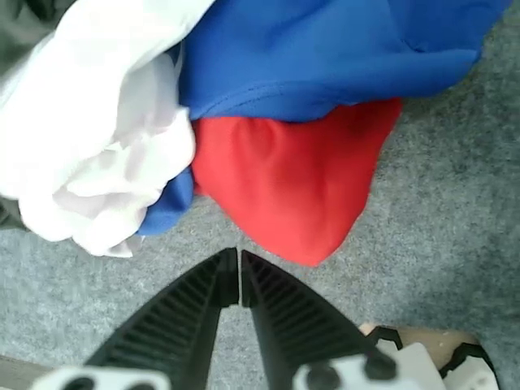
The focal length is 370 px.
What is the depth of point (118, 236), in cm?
18.3
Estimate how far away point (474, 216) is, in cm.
21.8
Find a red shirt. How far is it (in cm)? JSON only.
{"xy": [285, 179], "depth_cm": 16.0}
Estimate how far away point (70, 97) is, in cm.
11.7
